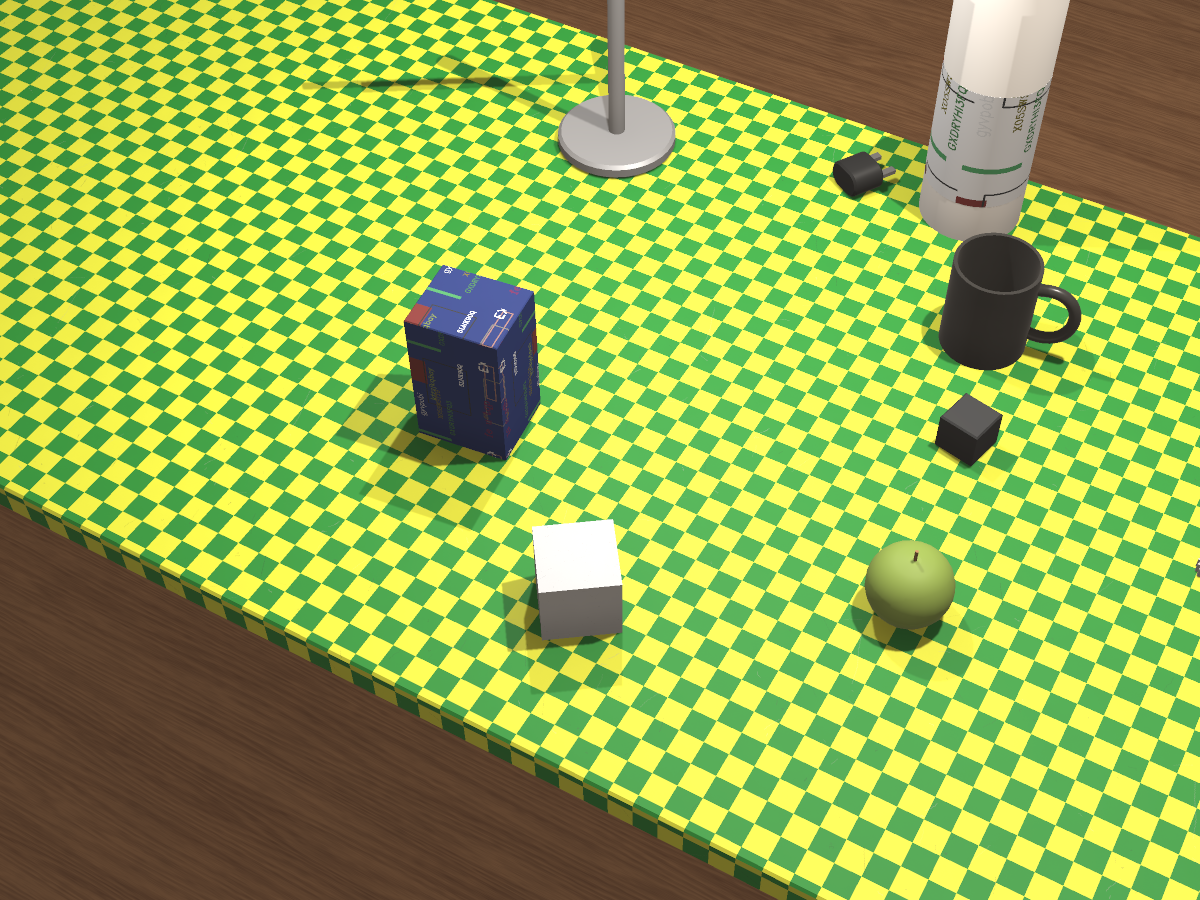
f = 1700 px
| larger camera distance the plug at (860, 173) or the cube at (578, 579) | plug |
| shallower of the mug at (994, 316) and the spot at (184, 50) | mug at (994, 316) |
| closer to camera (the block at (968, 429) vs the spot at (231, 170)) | block at (968, 429) |
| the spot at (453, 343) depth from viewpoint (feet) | 4 |
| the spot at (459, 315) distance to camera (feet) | 4 |
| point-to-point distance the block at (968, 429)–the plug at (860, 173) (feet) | 1 |
